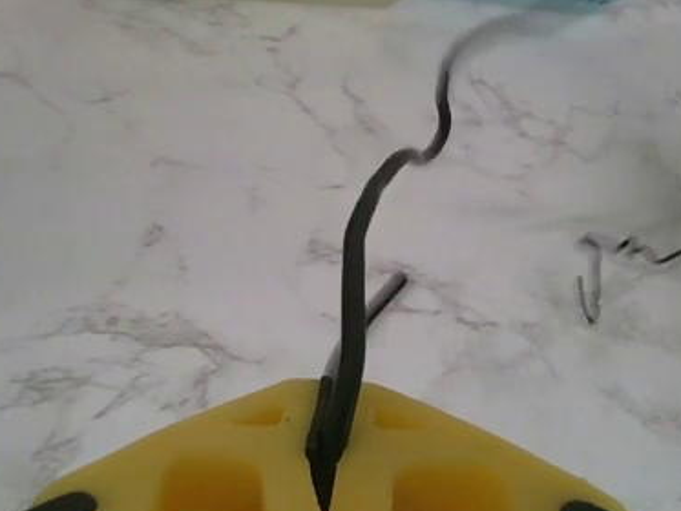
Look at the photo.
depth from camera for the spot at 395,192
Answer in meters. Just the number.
0.409

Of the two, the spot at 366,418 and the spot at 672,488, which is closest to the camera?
spot at 366,418

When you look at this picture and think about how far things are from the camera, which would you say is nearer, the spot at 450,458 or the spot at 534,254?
spot at 450,458

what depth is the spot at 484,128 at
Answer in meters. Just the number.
0.461

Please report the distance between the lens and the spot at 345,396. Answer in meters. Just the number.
0.085

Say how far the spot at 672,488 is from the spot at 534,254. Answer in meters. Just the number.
0.165

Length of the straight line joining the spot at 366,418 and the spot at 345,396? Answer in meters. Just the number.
0.004

